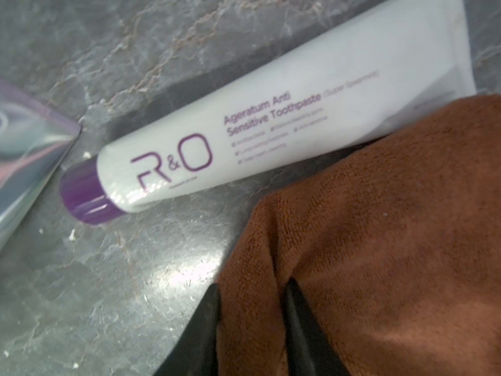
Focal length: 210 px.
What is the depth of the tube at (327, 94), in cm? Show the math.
True size ≈ 17.4 cm
Edges: (71, 213), (467, 30)
Size in pixels = √((467 − 71)² + (213 − 30)²) = 436 px
Depth = focal length × true size ÷ size in pixels = 210 × 17.4 ÷ 436 = 8.4 cm
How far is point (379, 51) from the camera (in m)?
0.076
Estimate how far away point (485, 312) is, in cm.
9.2
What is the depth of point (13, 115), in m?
0.109
